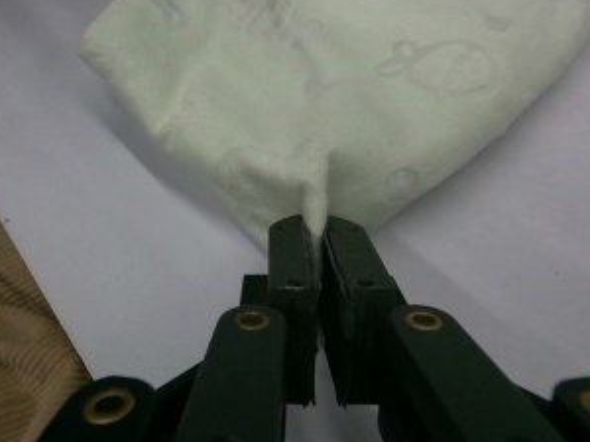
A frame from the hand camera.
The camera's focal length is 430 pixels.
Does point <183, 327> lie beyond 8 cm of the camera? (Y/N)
Y
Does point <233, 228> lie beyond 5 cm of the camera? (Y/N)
Y
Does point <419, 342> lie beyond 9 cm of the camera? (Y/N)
N
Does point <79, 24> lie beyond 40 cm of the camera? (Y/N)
N
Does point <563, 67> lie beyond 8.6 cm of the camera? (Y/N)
Y
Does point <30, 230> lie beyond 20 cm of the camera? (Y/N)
N
